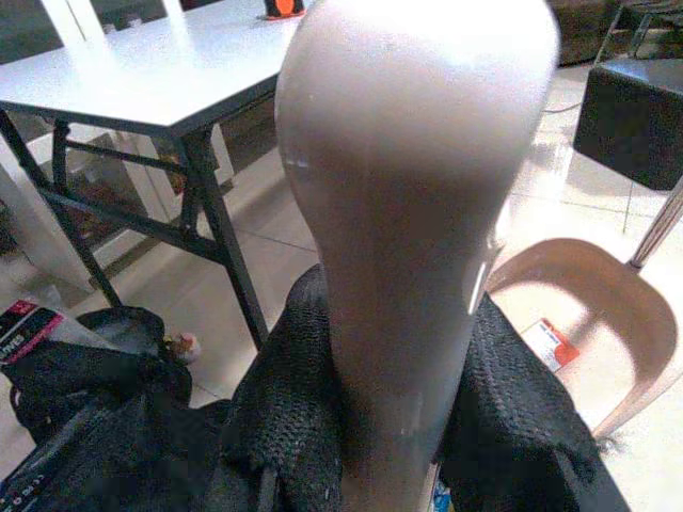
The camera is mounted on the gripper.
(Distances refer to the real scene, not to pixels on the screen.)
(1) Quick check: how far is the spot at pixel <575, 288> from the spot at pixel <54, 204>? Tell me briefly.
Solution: About 1.00 meters, straight-line.
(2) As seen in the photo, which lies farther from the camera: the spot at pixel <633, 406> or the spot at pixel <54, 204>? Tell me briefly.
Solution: the spot at pixel <54, 204>
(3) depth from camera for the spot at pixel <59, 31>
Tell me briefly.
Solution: Approximately 1.09 meters.
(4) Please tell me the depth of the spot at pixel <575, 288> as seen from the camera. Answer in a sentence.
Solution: I'd estimate 0.59 meters.
